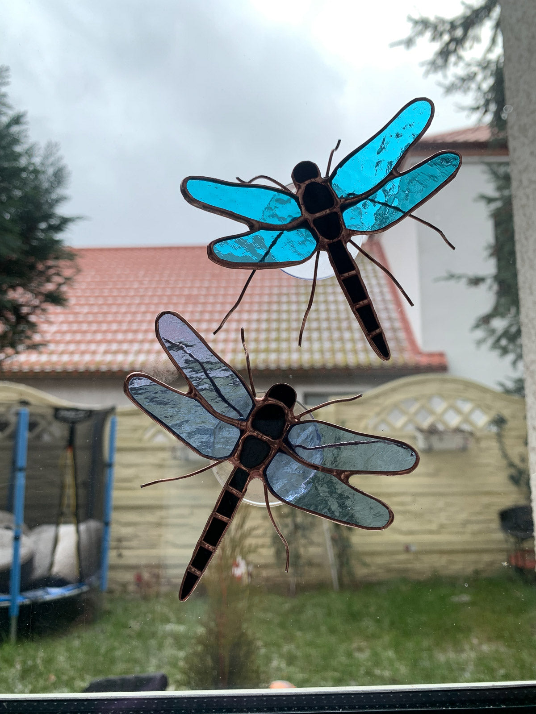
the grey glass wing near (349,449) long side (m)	0.072
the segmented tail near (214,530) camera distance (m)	0.343
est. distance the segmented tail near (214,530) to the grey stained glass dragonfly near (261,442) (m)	0.054
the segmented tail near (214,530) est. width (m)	0.010
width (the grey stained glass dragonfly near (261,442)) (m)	0.160
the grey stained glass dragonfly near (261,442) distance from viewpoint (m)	0.343
